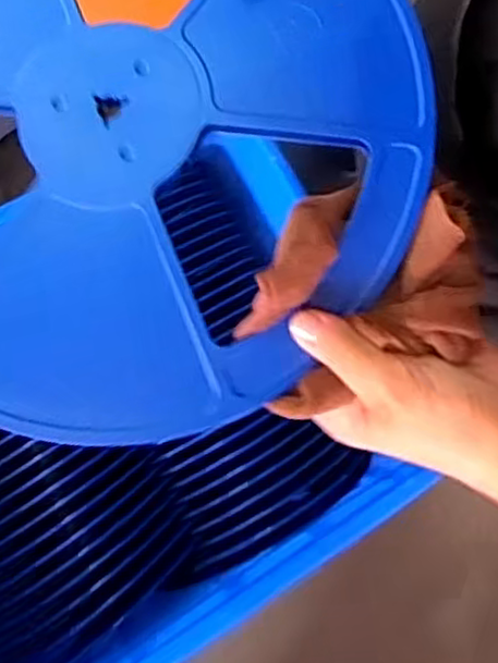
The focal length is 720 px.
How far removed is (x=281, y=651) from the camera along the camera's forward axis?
1.367 m

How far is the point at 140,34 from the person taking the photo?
0.357 m

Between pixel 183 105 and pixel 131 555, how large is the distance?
2.033ft

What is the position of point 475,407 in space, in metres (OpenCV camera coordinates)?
(0.097, 0.027, 0.346)

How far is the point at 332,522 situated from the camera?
86.2 centimetres

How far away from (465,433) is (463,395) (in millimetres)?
16

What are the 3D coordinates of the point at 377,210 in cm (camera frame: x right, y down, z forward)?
(6.3, -6.2, 35.9)

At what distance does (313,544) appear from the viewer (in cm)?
83.5

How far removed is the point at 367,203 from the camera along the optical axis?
1.180 feet

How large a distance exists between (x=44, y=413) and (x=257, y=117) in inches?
6.95

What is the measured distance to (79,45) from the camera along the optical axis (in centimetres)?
36.0

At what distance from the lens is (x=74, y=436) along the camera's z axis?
1.144 feet

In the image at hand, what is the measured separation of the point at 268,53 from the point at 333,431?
0.190 m

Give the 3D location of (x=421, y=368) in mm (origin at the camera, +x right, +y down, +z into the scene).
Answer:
(75, 11, 348)

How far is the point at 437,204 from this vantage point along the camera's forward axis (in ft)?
1.176

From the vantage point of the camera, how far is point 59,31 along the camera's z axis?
0.363m
